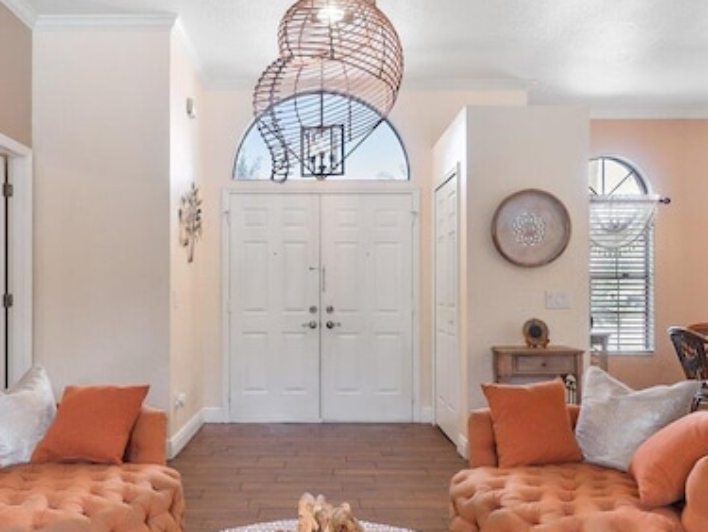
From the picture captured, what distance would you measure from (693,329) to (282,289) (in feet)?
13.1

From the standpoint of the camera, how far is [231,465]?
464 cm

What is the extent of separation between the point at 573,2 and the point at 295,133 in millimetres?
2524

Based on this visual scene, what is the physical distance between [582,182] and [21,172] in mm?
3868

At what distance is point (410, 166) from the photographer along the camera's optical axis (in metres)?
6.42

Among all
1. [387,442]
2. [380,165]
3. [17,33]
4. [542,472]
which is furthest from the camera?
[380,165]

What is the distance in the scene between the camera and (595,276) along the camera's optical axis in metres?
7.35

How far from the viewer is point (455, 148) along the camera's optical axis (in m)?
5.42

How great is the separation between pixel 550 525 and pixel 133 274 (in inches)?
131

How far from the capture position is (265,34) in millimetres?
5157

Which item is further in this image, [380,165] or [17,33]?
[380,165]

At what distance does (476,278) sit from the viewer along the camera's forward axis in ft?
16.4

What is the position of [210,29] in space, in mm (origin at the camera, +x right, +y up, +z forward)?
(-1040, 1699, 5047)

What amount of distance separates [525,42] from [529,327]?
7.12 ft

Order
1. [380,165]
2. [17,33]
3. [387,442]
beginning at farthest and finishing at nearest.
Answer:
[380,165]
[387,442]
[17,33]

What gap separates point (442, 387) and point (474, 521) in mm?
3299

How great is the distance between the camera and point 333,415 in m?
6.24

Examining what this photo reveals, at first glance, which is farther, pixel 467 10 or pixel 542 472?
pixel 467 10

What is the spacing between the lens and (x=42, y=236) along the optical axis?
471 cm

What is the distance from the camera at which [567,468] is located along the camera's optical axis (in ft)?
9.52

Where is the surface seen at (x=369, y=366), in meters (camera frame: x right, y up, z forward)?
(0.13, -0.91, 6.29)

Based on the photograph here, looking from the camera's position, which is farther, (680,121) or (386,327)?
(680,121)

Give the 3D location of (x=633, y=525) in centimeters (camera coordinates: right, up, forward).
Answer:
(87, -81, 223)
